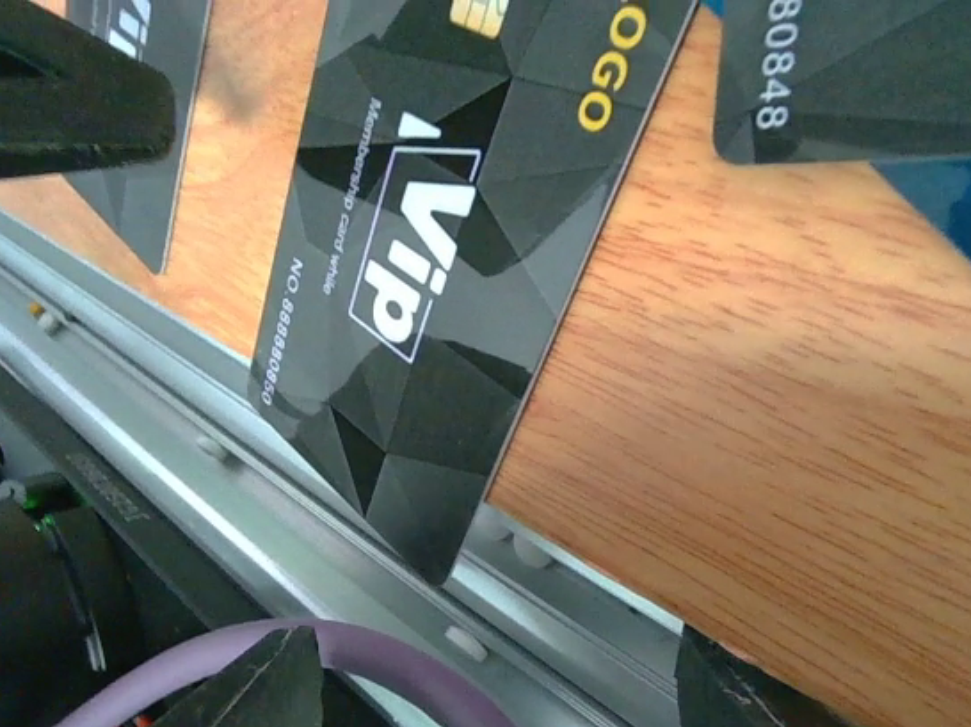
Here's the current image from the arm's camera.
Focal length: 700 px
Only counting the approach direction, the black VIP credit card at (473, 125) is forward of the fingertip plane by 2 centimeters.
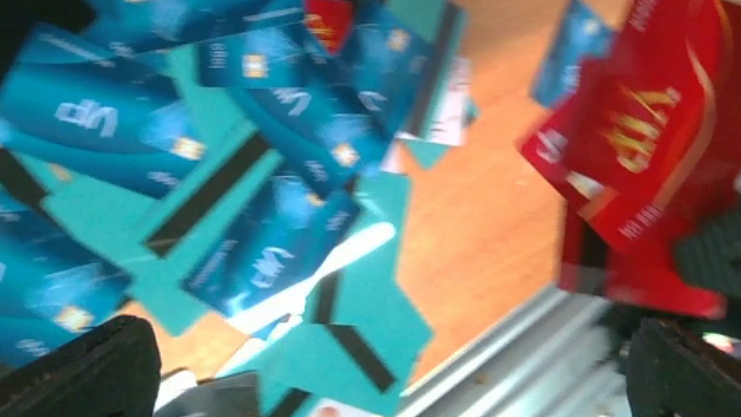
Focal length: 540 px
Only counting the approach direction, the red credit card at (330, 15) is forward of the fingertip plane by 22 centimeters.
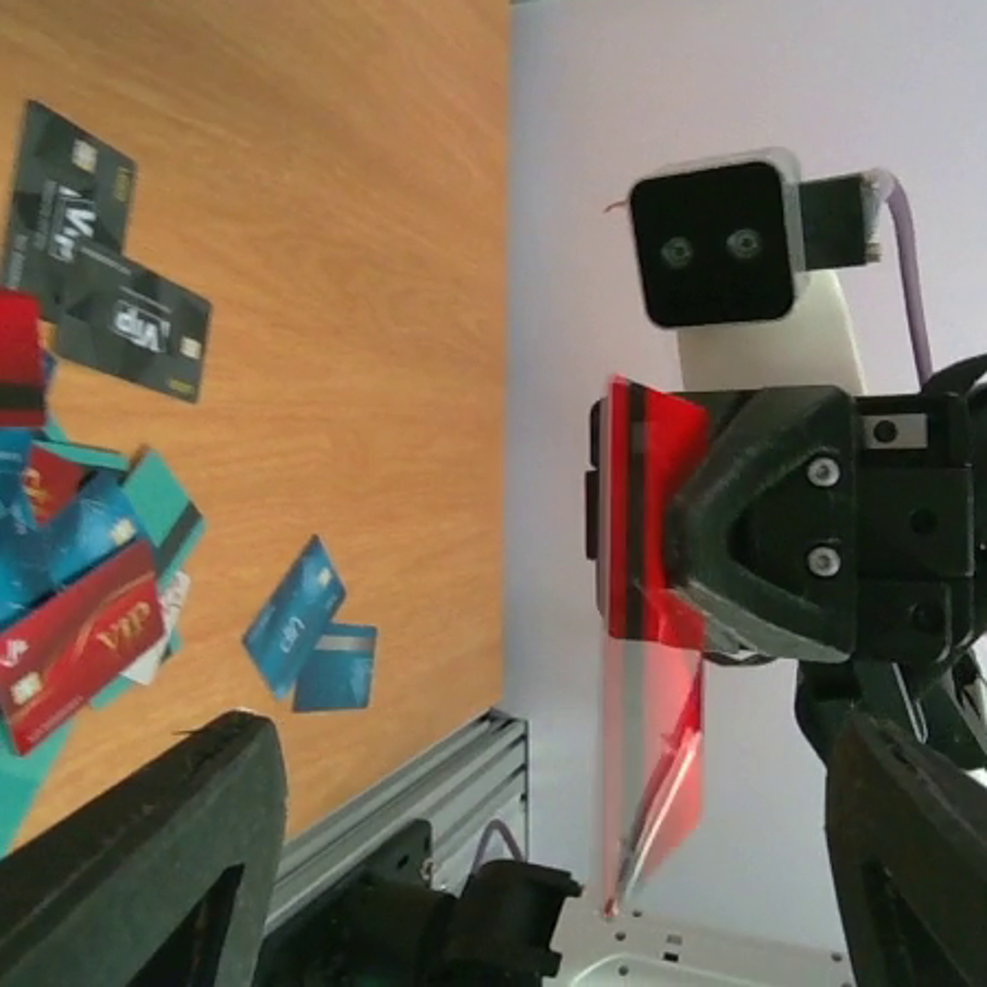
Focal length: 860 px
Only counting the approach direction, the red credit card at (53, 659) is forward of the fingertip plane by 19 centimeters.
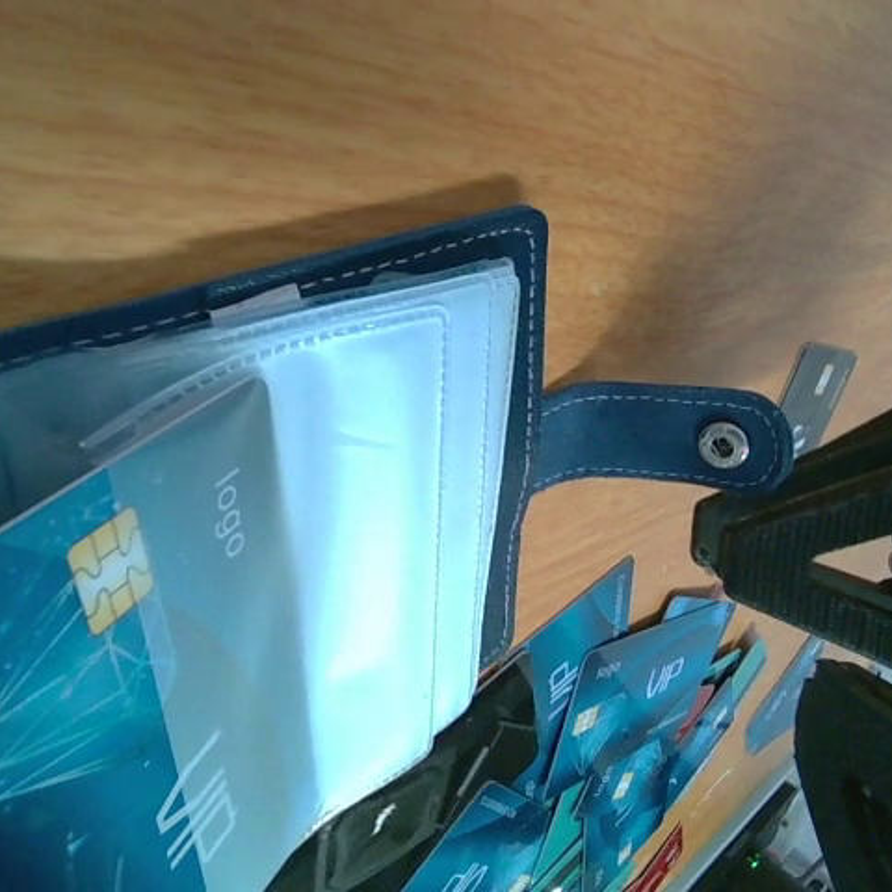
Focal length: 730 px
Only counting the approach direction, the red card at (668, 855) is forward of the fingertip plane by 20 centimeters.
